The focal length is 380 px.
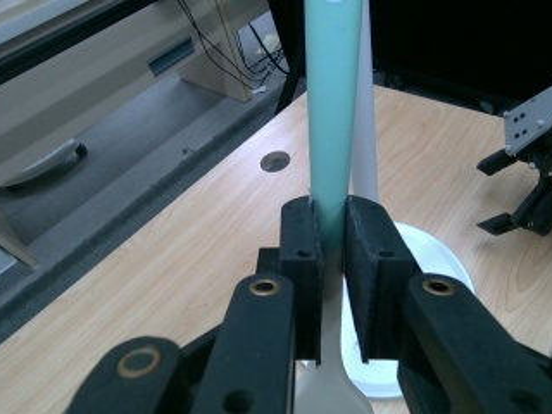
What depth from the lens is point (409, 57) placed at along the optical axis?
1.36 metres

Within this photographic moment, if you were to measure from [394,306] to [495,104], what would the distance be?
1515mm

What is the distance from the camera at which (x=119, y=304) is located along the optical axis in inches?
19.35

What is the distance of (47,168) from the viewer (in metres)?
1.66

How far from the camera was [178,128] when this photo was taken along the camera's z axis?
175.8 centimetres

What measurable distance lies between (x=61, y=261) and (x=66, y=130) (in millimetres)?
468

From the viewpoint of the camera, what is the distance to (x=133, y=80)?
1384 mm

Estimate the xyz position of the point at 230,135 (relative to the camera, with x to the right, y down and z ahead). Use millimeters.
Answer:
(-195, -309, 1630)

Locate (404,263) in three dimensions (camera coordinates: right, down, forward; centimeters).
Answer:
(2.6, 1.1, 7.4)

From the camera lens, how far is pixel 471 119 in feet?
1.82

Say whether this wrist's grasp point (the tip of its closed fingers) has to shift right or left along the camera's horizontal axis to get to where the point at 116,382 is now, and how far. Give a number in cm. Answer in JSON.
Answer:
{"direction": "left", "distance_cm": 3.6}

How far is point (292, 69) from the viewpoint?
1.41 meters

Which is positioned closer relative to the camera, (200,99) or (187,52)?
(187,52)

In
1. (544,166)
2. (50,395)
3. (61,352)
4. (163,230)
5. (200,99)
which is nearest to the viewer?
(544,166)

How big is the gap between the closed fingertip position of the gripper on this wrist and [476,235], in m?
0.39

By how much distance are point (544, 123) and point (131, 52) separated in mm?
1346

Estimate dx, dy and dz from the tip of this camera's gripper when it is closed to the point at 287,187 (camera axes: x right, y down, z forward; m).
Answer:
(0.003, -0.037, 0.444)

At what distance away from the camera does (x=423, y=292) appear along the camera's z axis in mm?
68

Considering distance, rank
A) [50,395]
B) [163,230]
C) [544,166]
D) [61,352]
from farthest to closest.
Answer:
[163,230], [61,352], [50,395], [544,166]

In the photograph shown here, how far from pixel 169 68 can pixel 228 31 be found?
0.29 meters

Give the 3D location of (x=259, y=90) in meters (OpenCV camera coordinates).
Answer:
(-0.076, -0.559, 1.802)

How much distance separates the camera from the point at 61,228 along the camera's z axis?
4.901ft

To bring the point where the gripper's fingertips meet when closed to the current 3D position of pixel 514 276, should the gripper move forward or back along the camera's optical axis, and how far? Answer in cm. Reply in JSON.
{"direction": "forward", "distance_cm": 27.5}

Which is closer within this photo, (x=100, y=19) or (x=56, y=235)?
(x=100, y=19)

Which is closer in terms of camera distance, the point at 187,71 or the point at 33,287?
the point at 33,287

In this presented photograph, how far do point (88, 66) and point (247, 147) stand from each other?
3.020 feet

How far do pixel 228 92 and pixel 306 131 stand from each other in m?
1.28
